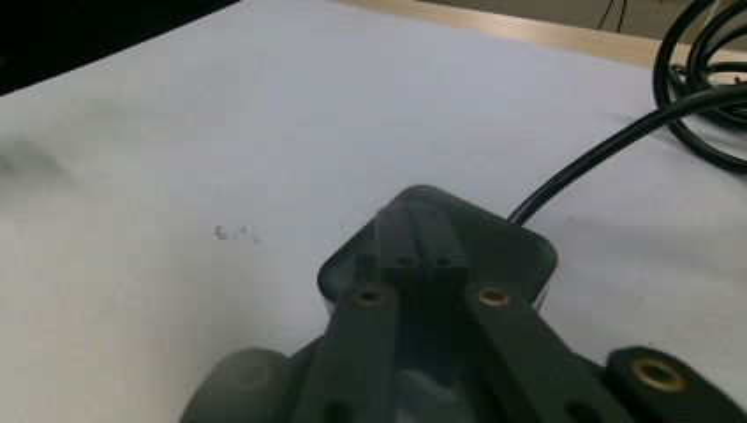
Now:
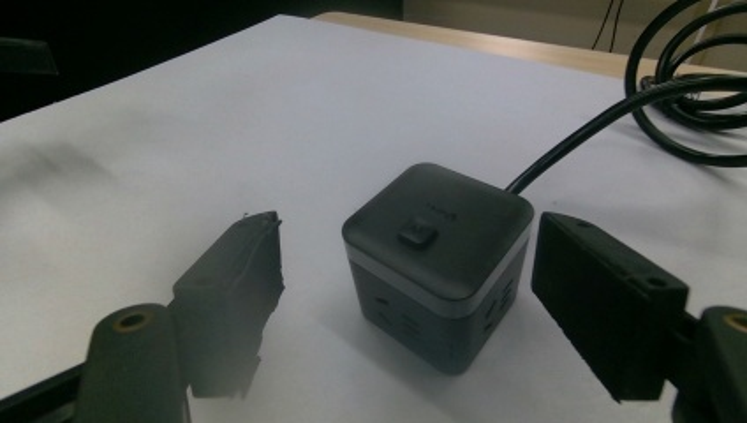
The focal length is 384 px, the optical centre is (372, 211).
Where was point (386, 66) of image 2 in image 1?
[381, 50]
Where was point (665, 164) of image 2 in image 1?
[698, 173]
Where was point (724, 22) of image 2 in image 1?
out of view
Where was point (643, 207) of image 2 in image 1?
[675, 226]
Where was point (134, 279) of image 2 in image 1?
[90, 308]
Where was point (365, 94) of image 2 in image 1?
[357, 83]
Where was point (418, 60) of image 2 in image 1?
[416, 44]
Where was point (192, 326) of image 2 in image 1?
on the gripper
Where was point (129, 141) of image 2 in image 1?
[95, 137]
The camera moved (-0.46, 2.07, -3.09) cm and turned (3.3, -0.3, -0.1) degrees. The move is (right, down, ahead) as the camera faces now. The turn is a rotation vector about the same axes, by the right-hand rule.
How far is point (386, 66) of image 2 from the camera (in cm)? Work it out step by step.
Match in image 1: (381, 50)
Lens distortion: small
Corrected for the turn = (381, 50) rotated by (-3.3, 0.3, 0.1) degrees = (383, 75)
Parallax in y = 75 - 66 = 9 px, too small to triangulate
Estimated depth ≈ 39.9 cm
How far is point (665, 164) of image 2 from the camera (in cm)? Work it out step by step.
Match in image 1: (698, 173)
Lens distortion: small
Corrected for the turn = (698, 173) rotated by (-3.3, 0.3, 0.1) degrees = (700, 196)
Parallax in x = 700 - 665 = 35 px
Pixels from centre = 700 - 372 = 328 px
Depth = (focal length · move right - pixels from centre · move ahead) / parallax = (384 · (-0.46) - 328 · (-3.09)) / 35 = (-176.64 - (-1013.52)) / 35 = 836.88 / 35 = 23.9 cm
